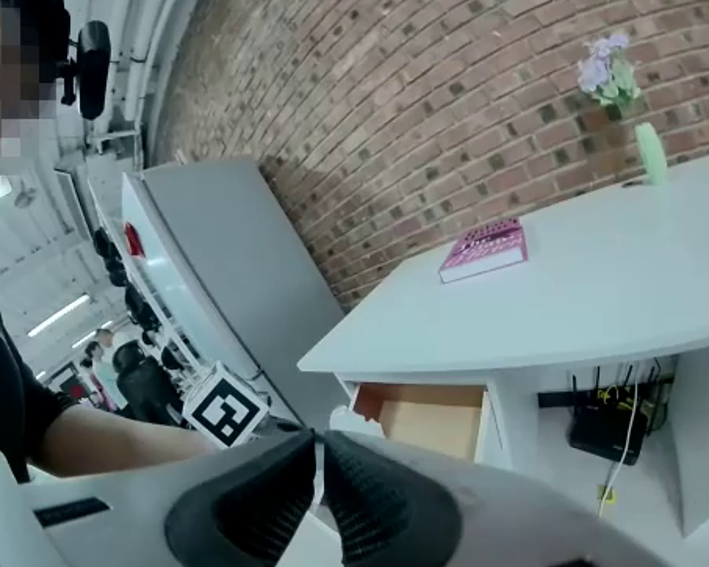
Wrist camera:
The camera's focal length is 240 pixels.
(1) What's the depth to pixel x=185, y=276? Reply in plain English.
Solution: In camera coordinates, pixel x=185, y=276 has a depth of 67.4 cm.
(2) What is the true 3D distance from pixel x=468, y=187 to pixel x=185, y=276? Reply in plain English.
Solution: The distance separating pixel x=468, y=187 and pixel x=185, y=276 is roughly 98.3 cm.
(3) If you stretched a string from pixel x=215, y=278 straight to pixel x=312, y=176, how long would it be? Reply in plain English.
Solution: The direct distance between pixel x=215, y=278 and pixel x=312, y=176 works out to 61.1 cm.
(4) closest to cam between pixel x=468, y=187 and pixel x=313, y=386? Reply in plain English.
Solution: Between pixel x=468, y=187 and pixel x=313, y=386, the one that comes first in depth is pixel x=468, y=187.
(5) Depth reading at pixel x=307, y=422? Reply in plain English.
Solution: From where the picture was taken, pixel x=307, y=422 is about 86.6 cm away.
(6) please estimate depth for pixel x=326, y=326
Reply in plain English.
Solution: Pixel x=326, y=326 sits 109.1 cm from the camera.
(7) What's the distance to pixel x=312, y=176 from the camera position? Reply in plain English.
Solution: In this image, the depth of pixel x=312, y=176 is roughly 101.2 cm.
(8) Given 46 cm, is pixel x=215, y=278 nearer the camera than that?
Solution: Nope.
